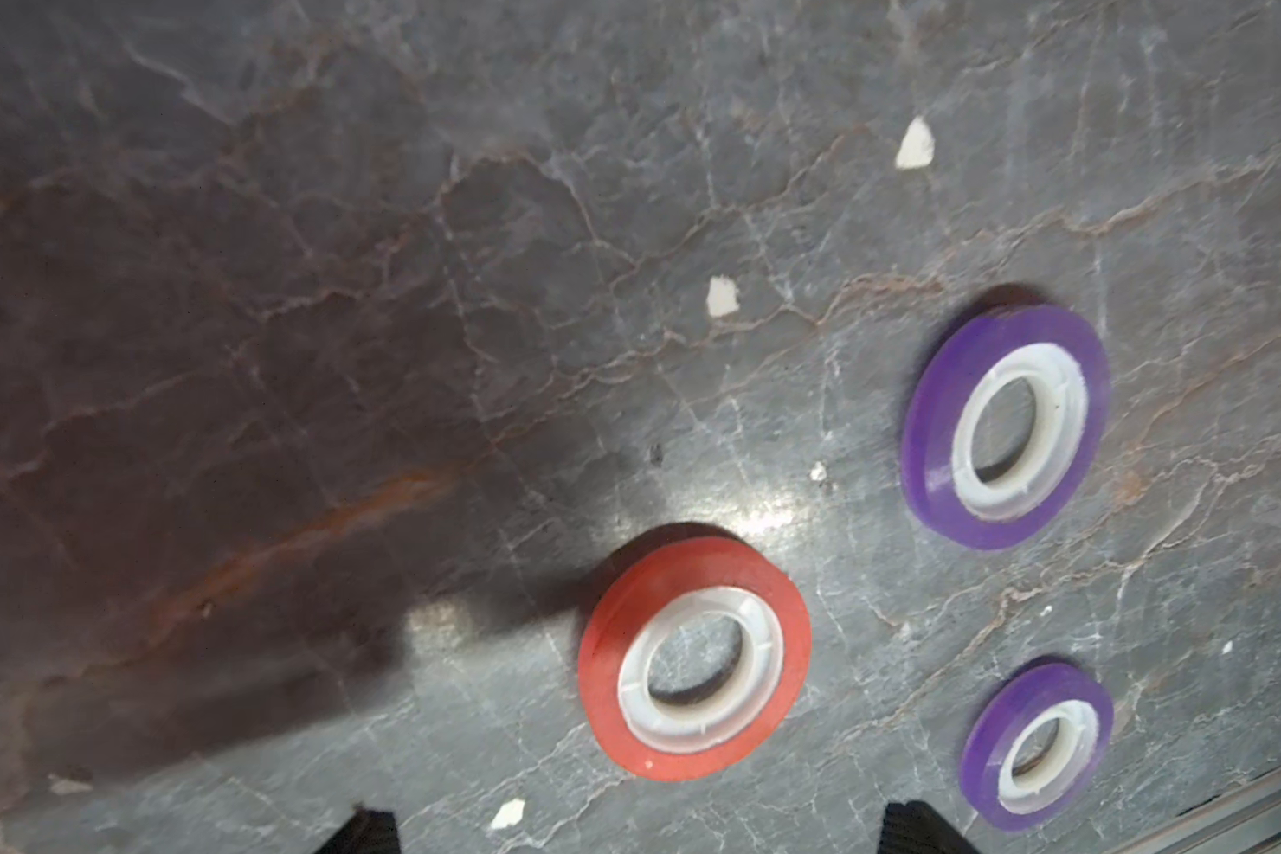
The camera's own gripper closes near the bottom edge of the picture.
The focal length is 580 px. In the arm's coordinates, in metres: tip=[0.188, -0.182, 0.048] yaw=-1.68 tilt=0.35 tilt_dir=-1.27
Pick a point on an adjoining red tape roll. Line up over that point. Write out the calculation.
Adjoining red tape roll: pixel (708, 574)
Where the gripper would land: (593, 708)
Offset right in the image ≈ 0.026 m
Offset up in the image ≈ 0.025 m
Image right, in the arm's axes = (cos(yaw), sin(yaw)) = (cos(-1.68), sin(-1.68)) = (-0.109, -0.994)
Image up, in the arm's axes = (-sin(yaw), cos(yaw)) = (0.994, -0.109)
Move = offset right × image right + offset up × image up = 0.026 × (-0.109, -0.994) + 0.025 × (0.994, -0.109) = (0.022, -0.029) m
Target = tip + move = (0.188, -0.182) + (0.022, -0.029) = (0.210, -0.211) m
Length of the move = √(0.022² + (-0.029)²) = 0.036 m
Already lined up (within 0.02 m)? 0.036 ≥ 0.02, so no
